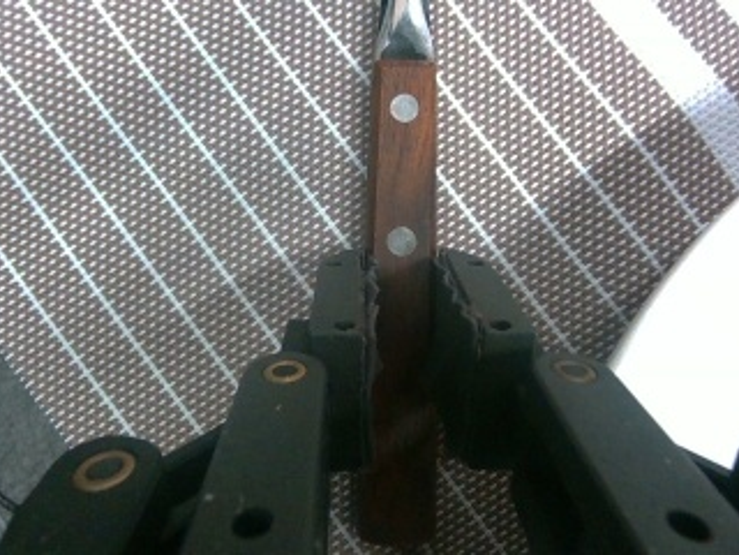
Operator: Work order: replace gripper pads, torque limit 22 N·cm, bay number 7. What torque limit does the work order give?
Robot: 22 N·cm
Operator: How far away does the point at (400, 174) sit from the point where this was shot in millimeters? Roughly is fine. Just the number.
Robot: 91
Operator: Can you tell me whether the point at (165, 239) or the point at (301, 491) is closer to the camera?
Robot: point at (301, 491)
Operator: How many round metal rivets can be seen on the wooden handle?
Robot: There are two rivets visible on the handle.
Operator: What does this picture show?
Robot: It shows a black gripper closed around the wooden handle of a metal utensil over a striped woven surface.
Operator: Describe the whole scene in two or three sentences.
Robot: A black robotic gripper holds the brown wooden handle of a metal utensil, whose far end is out of view. Beneath it is a brown and white woven surface with pale diagonal stripes. Part of a smooth white object with a curved edge shows at the right.
